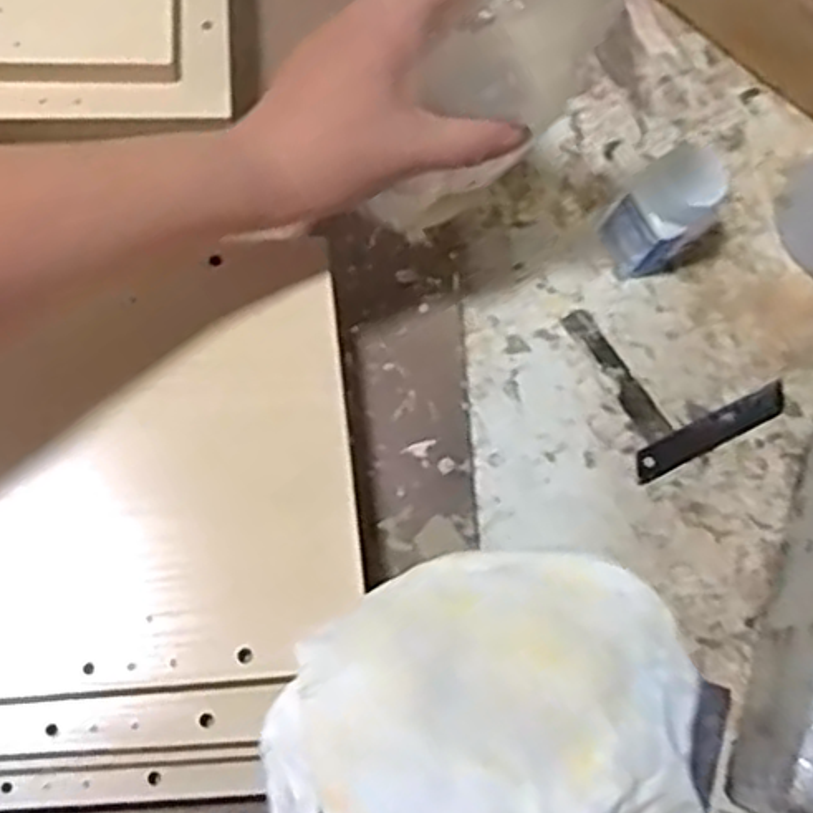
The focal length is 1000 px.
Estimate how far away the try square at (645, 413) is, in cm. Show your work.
Endpoints: (575, 311), (656, 482)
Actual span ≈ 10.3 cm
Span in pixels = sqrt((656 - 575)^2 + (482 - 311)^2) = 189 px
Depth = focal length * actual span / span in pixels = 1000 * 10.3 / 189 = 54.5 cm
